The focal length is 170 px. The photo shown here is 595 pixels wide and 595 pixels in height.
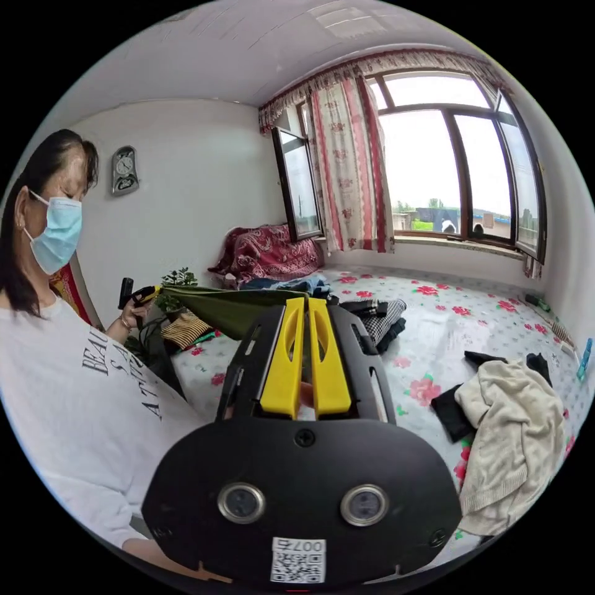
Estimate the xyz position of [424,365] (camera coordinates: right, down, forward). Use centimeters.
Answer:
(55.1, 26.7, 60.7)

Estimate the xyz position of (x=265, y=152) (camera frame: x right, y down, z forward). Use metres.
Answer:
(-0.420, -2.058, 1.826)

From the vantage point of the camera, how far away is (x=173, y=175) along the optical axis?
3.946 ft

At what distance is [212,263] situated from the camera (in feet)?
5.788

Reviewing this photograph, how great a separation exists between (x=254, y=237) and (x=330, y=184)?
0.999 metres

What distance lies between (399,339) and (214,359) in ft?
3.224

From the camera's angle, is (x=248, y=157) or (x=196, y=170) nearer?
(x=196, y=170)

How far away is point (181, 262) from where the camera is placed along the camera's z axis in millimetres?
1521

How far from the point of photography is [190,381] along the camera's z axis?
2.354ft

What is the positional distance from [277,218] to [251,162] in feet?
2.796

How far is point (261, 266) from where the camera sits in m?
1.662

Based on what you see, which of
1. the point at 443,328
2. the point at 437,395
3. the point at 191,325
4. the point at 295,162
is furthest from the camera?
the point at 295,162

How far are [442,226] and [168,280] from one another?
2684 millimetres

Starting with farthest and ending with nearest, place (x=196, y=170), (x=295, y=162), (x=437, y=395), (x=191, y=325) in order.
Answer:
(x=295, y=162) → (x=196, y=170) → (x=191, y=325) → (x=437, y=395)

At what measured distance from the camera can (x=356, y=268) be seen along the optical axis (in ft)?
6.424

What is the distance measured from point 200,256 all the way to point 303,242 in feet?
3.873

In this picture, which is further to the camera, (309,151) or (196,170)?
(309,151)

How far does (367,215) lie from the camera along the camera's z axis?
156.4 centimetres

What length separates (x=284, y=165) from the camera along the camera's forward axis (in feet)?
5.074

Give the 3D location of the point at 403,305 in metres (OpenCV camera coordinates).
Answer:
(0.546, 0.011, 0.799)

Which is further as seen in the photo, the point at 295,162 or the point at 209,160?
the point at 295,162

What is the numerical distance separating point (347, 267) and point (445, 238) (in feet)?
3.840

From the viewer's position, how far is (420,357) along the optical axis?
0.651 meters
